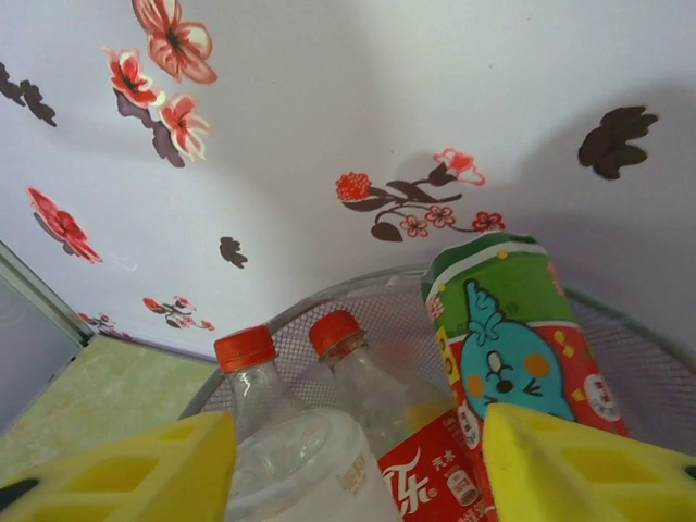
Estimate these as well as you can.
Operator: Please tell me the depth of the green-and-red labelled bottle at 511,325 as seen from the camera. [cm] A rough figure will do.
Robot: 17
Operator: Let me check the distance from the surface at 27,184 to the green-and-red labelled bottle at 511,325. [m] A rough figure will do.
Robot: 0.56
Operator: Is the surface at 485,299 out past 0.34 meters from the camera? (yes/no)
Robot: no
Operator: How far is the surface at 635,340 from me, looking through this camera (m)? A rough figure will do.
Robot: 0.20
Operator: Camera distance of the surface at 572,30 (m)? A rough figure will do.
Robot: 0.20
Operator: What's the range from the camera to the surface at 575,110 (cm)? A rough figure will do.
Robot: 22
